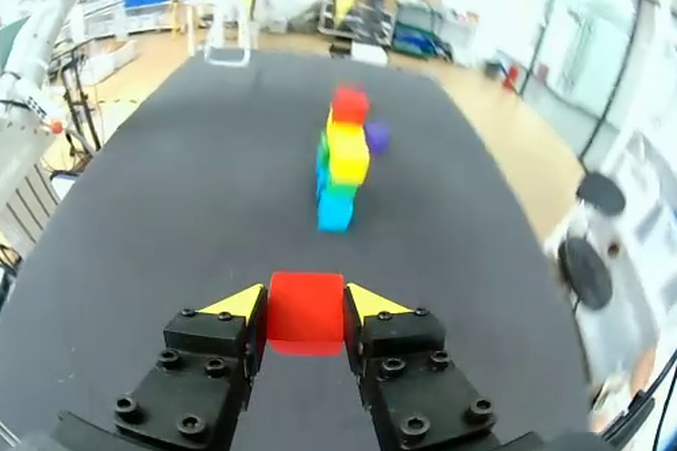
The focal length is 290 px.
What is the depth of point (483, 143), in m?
0.506
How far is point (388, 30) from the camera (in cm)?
344.8
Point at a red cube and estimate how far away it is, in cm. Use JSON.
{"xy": [350, 105], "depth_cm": 27.7}
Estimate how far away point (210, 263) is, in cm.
25.3
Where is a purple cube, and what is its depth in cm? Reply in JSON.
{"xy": [377, 134], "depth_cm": 40.9}
